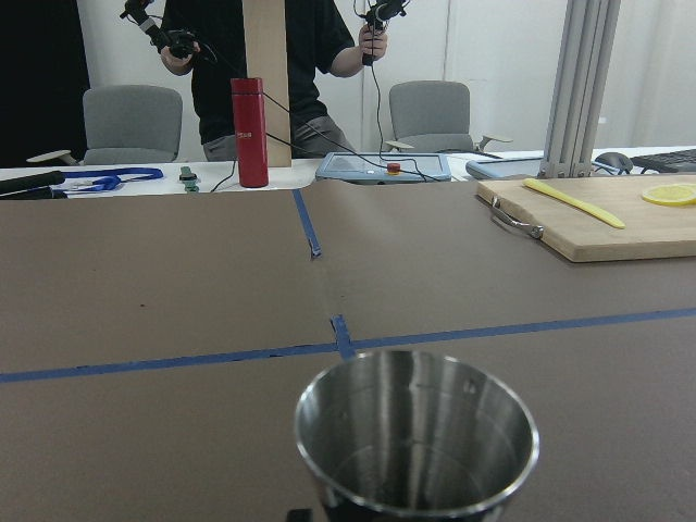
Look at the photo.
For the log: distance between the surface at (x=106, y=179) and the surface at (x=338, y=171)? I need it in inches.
20.5 in
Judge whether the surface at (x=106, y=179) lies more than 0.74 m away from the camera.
Yes
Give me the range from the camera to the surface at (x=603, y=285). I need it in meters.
0.425 m
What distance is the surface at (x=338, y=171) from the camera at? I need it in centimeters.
112.4 cm
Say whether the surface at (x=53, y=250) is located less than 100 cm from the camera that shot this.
Yes
